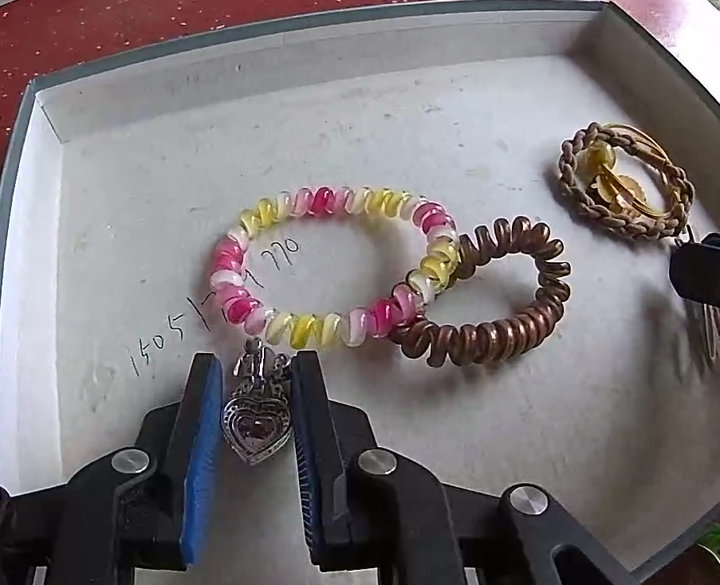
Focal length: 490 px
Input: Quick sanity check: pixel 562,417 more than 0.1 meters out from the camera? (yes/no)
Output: yes
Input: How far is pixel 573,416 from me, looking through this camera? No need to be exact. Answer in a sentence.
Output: The z-distance from the camera to pixel 573,416 is 0.13 meters.
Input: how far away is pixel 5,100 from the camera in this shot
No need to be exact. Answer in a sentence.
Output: The distance between the lens and pixel 5,100 is 0.19 meters.
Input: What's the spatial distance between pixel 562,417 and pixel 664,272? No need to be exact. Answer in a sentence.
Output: Pixel 562,417 and pixel 664,272 sit about 0.08 meters from each other.
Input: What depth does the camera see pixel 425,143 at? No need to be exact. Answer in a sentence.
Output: The camera sees pixel 425,143 at a depth of 0.18 meters.
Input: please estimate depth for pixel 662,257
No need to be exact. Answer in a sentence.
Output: The z-distance from the camera to pixel 662,257 is 0.17 meters.
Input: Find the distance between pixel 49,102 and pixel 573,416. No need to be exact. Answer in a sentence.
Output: Pixel 573,416 lies at a distance from pixel 49,102 of about 0.22 meters.
